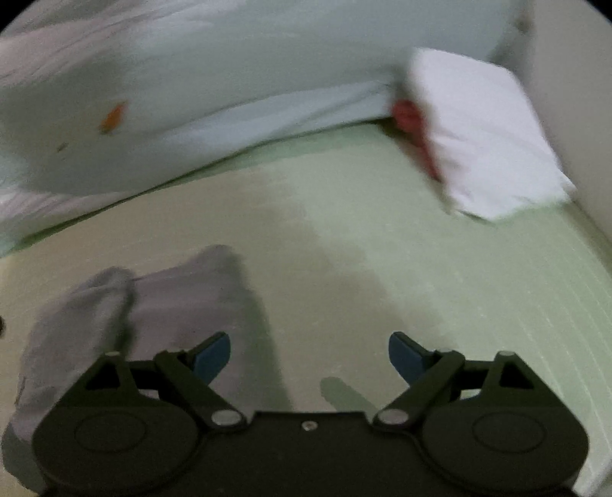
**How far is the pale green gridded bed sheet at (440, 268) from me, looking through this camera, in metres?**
0.256

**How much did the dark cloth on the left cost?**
Can't tell from a photo.

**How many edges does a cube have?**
Twelve edges.

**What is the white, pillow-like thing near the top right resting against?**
It is resting partly on something red, on top of the pale green surface.

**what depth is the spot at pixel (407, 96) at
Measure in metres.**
0.415

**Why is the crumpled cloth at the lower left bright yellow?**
It isn't yellow; the cloth at the lower left is grey.

